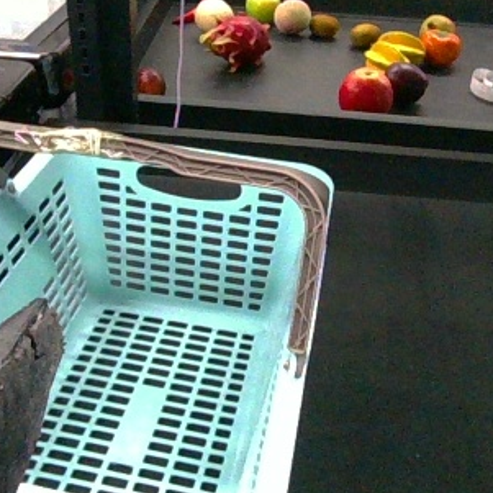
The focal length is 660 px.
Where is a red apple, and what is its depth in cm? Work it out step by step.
Location: (364, 92)
Edge pixels: (339, 90), (392, 90)
Size in the image = 392 − 339 = 53 px
Physical size ≈ 9.3 cm
Depth = focal length × physical size / size in the image = 660 × 9.3 / 53 = 115.8 cm
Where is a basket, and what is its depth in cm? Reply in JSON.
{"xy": [182, 297], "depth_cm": 73.5}
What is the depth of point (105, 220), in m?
0.70
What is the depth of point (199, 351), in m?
0.68
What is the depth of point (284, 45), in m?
1.48
